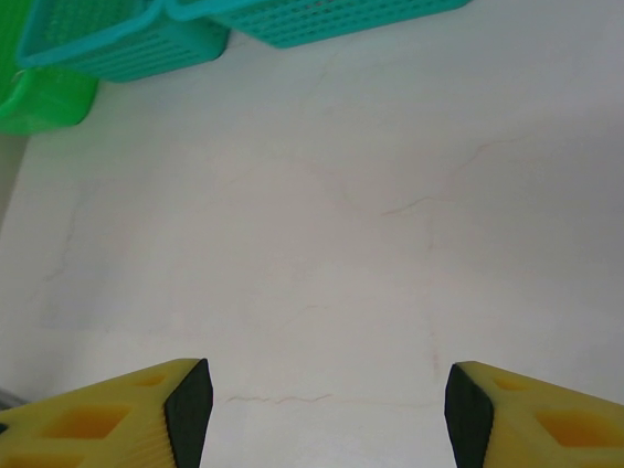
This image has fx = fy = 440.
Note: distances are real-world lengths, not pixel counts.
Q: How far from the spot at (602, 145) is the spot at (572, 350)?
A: 121 mm
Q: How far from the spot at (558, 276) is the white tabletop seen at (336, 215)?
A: 159 mm
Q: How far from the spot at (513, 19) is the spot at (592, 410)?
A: 309 mm
